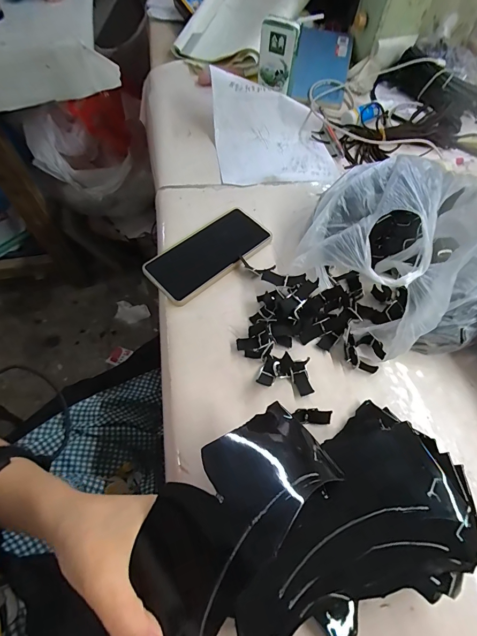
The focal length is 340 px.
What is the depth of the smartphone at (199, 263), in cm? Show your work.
Edge pixels: (158, 289), (253, 219)
True size across the line of sight ≈ 15.5 cm
Size in the image = √((253 − 158)² + (289 − 219)²) = 118 px
Depth = focal length × true size ÷ size in the image = 340 × 15.5 ÷ 118 = 44.7 cm
